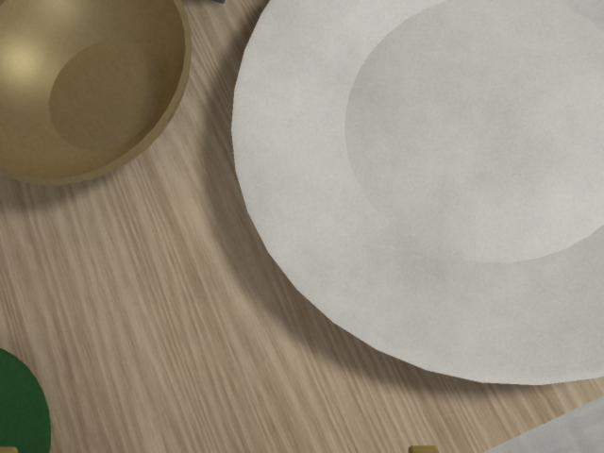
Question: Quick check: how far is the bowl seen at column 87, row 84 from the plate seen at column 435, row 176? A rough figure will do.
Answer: 18 cm

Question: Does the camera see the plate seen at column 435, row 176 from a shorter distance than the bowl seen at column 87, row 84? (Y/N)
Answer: Y

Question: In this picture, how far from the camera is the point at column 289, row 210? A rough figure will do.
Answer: 23 cm

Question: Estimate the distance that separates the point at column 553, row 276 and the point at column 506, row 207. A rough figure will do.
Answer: 3 cm

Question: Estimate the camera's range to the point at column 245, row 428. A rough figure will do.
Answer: 23 cm

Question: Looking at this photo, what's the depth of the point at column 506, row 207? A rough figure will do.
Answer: 23 cm

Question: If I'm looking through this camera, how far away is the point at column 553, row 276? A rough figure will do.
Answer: 22 cm

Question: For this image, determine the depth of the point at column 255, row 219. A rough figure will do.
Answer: 23 cm

